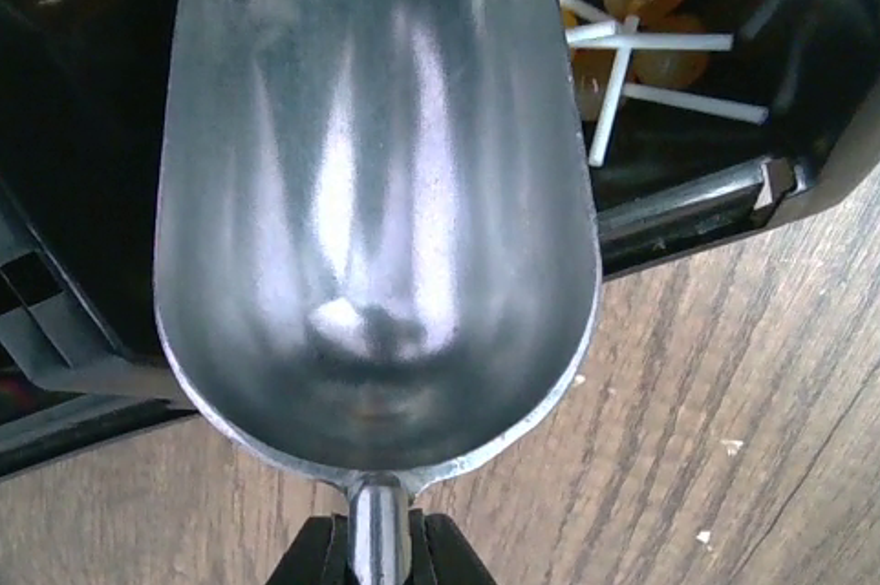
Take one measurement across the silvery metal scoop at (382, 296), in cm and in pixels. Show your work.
Real span: about 5.6 cm
Opposite edges: (156, 296), (597, 296)
Span in the image = 597 - 156 = 441 px
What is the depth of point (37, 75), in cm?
10.9
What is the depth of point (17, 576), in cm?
26.0
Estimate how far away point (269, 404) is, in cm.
9.3
